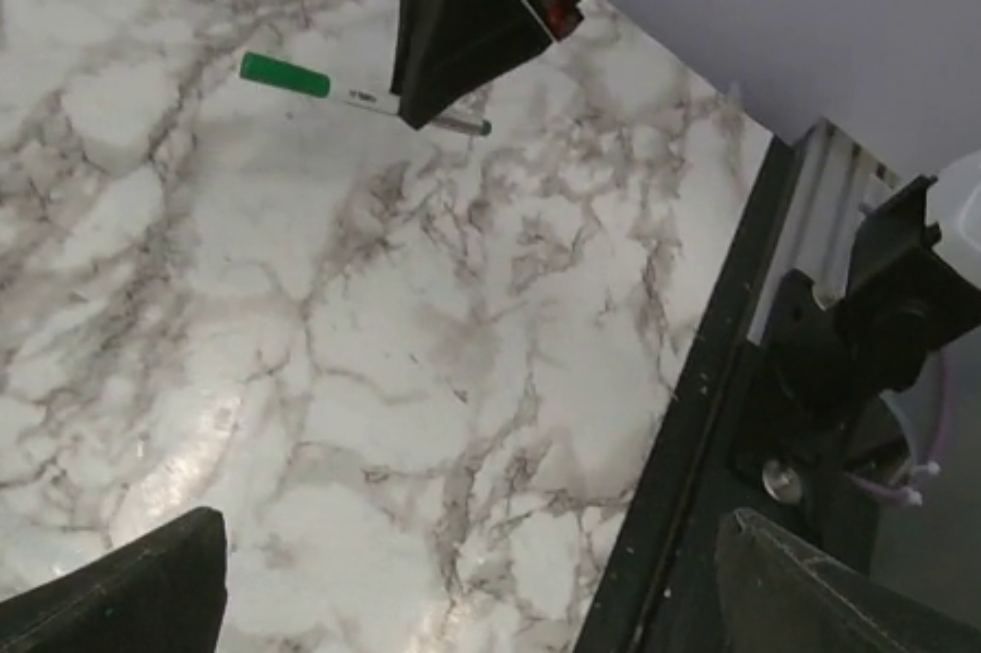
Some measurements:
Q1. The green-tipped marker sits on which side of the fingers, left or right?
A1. left

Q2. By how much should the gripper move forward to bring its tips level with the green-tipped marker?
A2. approx. 11.1 inches

